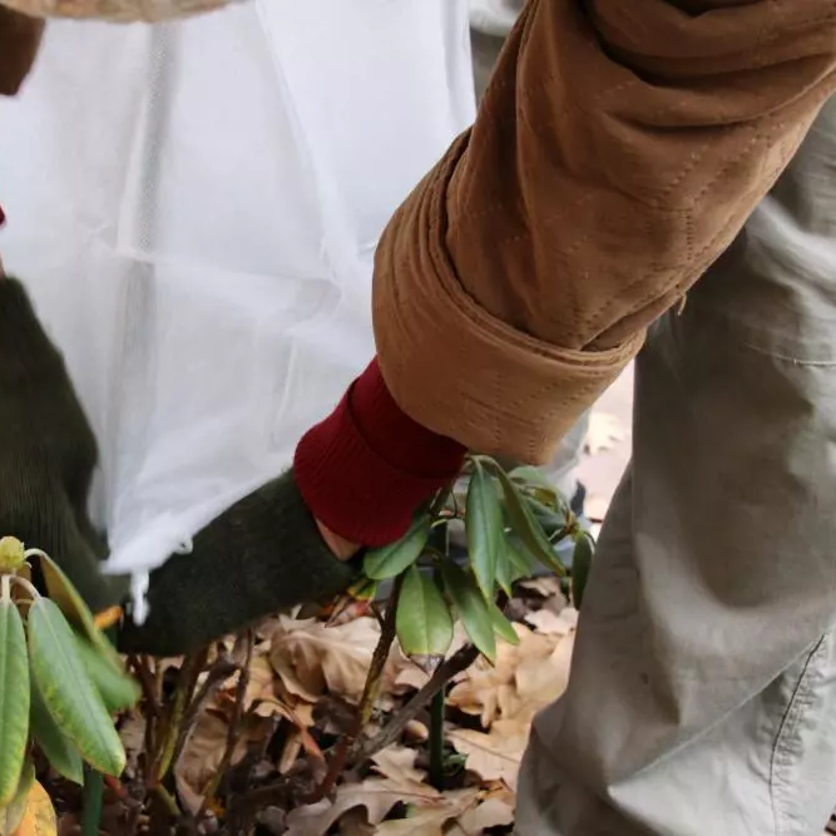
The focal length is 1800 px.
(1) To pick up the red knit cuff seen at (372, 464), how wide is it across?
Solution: Edge to edge, the red knit cuff seen at (372, 464) spans 80 millimetres.
